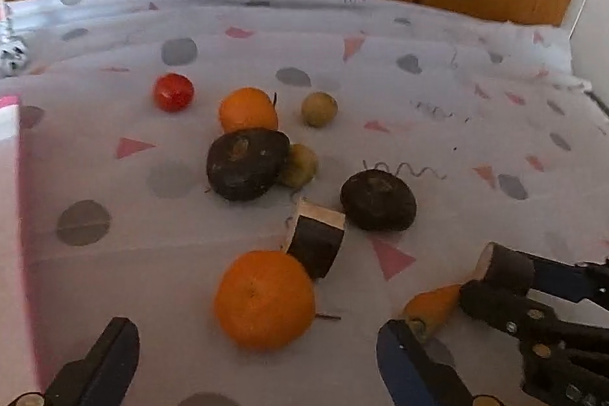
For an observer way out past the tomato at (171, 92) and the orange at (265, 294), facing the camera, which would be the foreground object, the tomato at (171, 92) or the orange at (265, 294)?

The tomato.

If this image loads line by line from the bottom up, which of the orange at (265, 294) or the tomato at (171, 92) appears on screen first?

The orange.

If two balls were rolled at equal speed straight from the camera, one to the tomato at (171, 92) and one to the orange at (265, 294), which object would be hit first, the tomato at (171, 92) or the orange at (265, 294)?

The orange.

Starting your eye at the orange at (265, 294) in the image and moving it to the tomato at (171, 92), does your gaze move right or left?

Left.

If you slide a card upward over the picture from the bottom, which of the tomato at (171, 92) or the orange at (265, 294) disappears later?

The tomato.

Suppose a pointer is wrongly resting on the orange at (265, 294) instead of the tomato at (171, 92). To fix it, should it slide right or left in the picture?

Left.

